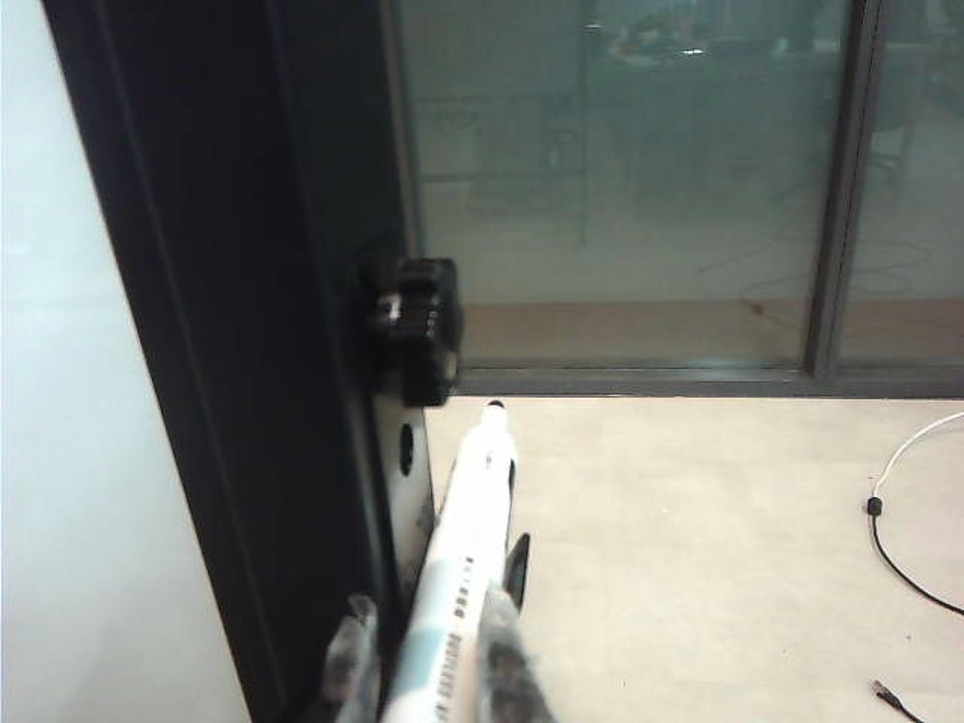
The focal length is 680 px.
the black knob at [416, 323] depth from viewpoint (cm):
9
